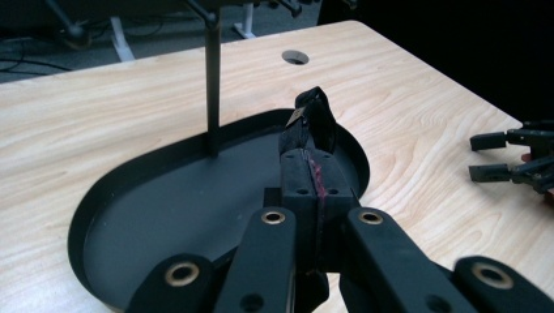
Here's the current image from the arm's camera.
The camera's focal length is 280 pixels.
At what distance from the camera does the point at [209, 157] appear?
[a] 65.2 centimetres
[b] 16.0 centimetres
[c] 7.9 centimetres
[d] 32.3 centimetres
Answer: [d]
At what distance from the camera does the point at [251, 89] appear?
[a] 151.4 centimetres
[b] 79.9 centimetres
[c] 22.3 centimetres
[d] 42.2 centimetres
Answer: [d]
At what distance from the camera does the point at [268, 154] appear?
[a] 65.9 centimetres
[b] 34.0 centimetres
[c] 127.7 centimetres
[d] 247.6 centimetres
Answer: [b]
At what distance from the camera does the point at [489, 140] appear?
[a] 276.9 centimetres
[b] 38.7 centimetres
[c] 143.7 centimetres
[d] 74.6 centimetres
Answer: [b]
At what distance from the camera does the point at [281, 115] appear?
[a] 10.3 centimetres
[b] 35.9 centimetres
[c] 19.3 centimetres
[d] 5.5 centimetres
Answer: [b]
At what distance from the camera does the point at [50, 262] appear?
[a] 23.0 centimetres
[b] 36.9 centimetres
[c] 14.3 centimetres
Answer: [a]
